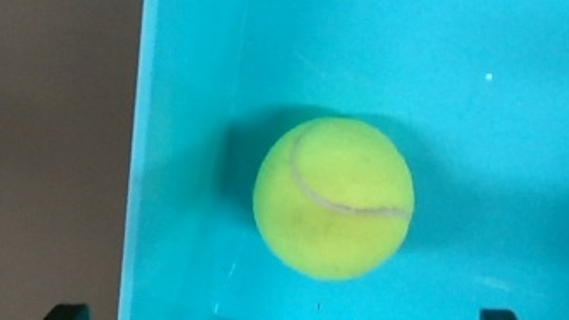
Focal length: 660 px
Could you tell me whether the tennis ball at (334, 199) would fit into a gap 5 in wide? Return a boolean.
True
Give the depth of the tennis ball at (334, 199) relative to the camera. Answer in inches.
9.8 in from the camera.
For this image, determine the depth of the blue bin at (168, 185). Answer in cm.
Estimated at 23.4 cm.
